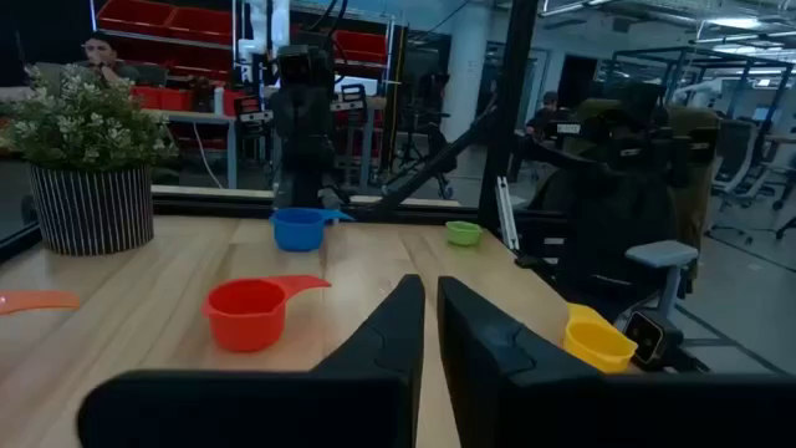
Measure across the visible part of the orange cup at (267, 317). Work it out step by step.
Physical size ≈ 7.2 cm
Edges: (265, 277), (269, 344)
Size in pixels = √((269 − 265)² + (344 − 277)²) = 67 px
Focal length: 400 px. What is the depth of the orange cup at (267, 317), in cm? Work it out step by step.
Distance from the camera = focal length × physical size ÷ size in pixels = 400 × 7.2 ÷ 67 = 43.0 cm
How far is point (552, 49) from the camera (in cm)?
441.6
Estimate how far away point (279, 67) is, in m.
0.55
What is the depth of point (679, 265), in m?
1.23
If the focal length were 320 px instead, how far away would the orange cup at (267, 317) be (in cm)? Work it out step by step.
Distance from the camera = focal length × physical size ÷ size in pixels = 320 × 7.2 ÷ 67 = 34.4 cm
